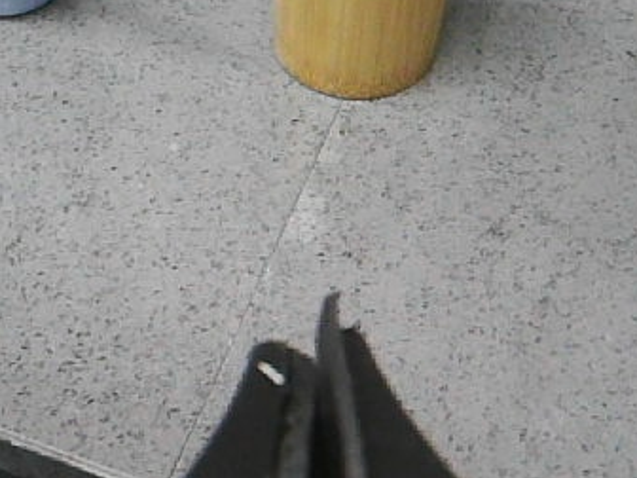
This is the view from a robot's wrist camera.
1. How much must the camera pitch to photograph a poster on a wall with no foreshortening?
Approximately 55 degrees.
